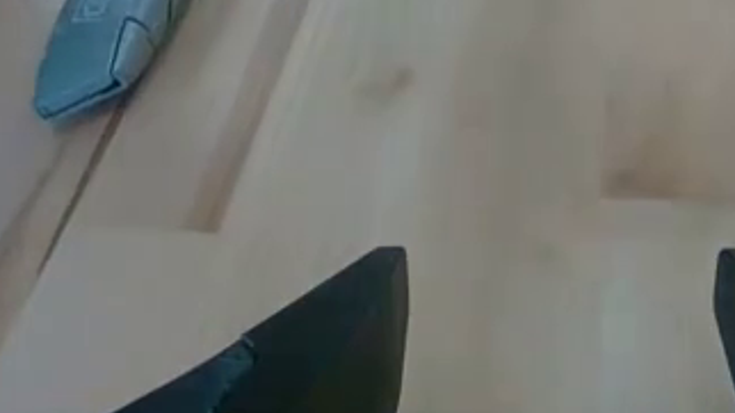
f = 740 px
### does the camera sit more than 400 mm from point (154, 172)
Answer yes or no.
no

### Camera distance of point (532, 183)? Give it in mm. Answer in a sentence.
I'd estimate 158 mm.

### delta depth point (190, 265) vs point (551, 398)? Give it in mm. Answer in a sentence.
My estimate is 45 mm.

